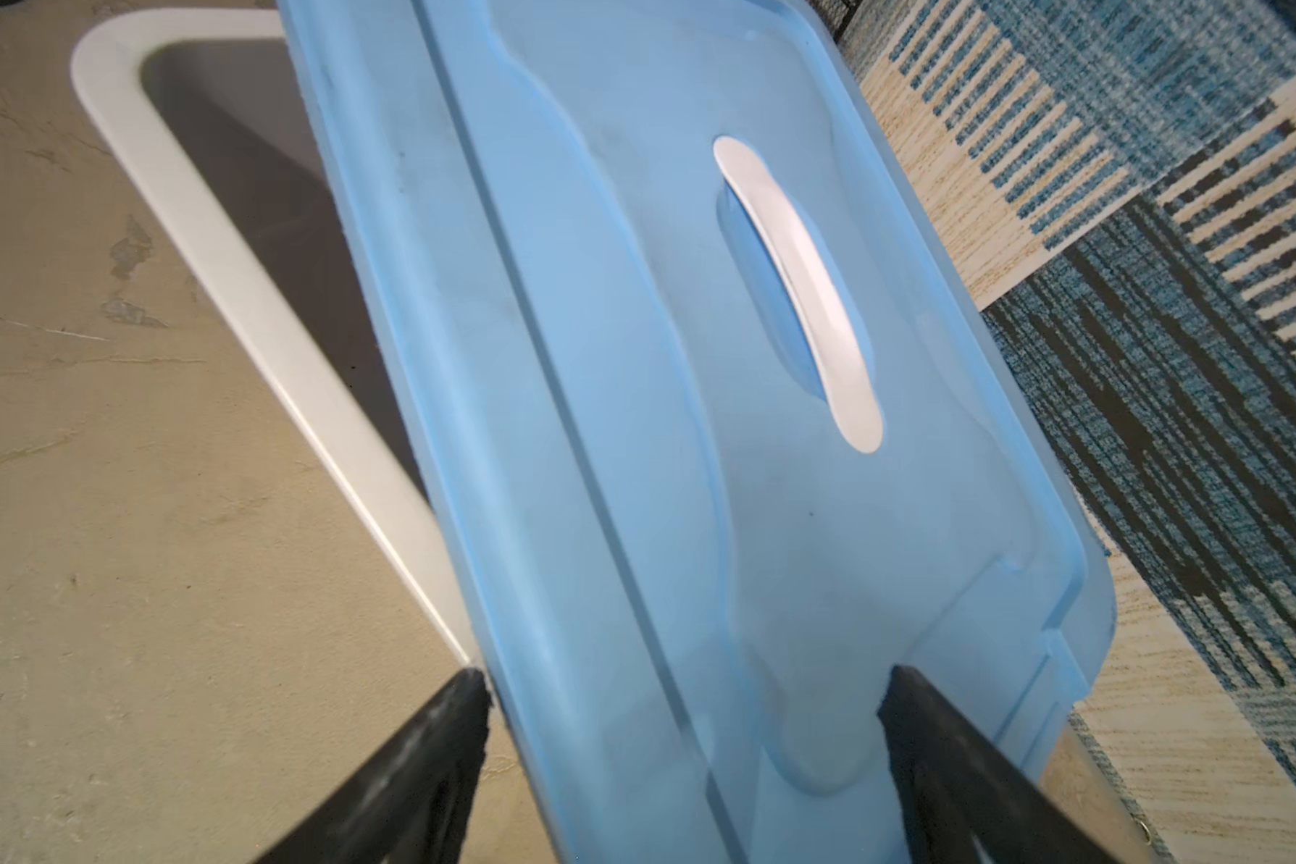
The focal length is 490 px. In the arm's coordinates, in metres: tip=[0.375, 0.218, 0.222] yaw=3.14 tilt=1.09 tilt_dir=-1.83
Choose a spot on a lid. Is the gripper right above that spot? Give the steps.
Lid: pixel (750, 497)
Where the gripper would land: (677, 704)
Gap right in the picture: about 0.022 m
Gap up in the picture: about 0.046 m
Picture right, in the arm's axes = (cos(yaw), sin(yaw)) = (cos(3.14), sin(3.14)) = (-1.000, 0.002)
Picture up, in the arm's axes = (-sin(yaw), cos(yaw)) = (-0.002, -1.000)
Move = gap right * picture right + gap up * picture up = 0.022 * (-1.000, 0.002) + 0.046 * (-0.002, -1.000) = (-0.022, -0.046) m
New position = tip + move = (0.375, 0.218) + (-0.022, -0.046) = (0.353, 0.172) m
Length of the move = sqrt((-0.022)^2 + (-0.046)^2) = 0.051 m
Lined up (within 0.02 m)? 0.051 >= 0.02, so no
